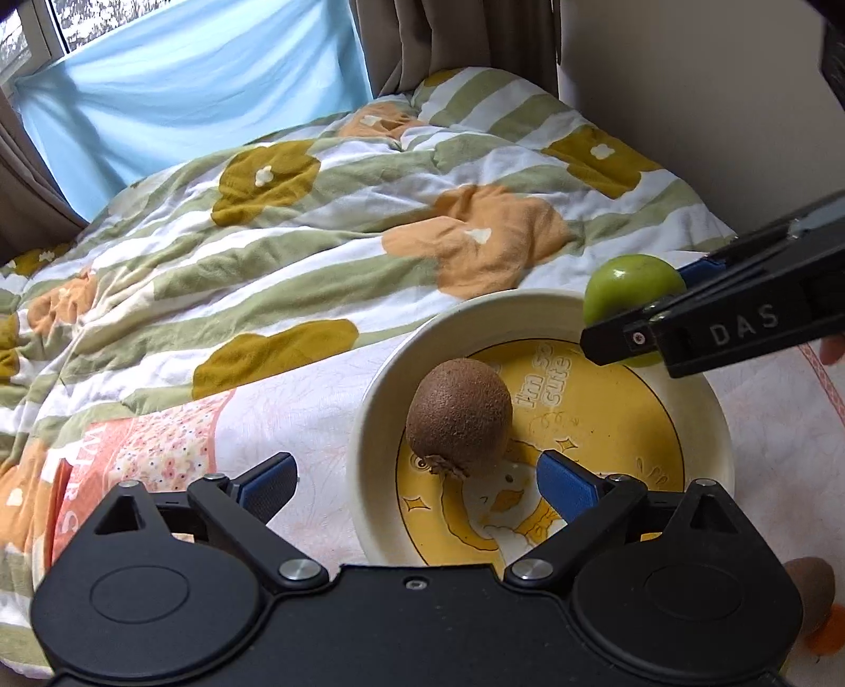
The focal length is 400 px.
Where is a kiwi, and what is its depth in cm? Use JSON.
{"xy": [462, 411], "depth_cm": 17.8}
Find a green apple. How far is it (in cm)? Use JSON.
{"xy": [626, 282], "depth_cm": 15.3}
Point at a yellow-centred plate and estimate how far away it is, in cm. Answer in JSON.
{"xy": [640, 423], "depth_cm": 20.2}
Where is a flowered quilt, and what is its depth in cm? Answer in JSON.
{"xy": [306, 244], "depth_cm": 62.2}
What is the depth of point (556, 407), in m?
0.217
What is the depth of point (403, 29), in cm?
73.9
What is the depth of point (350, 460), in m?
0.186
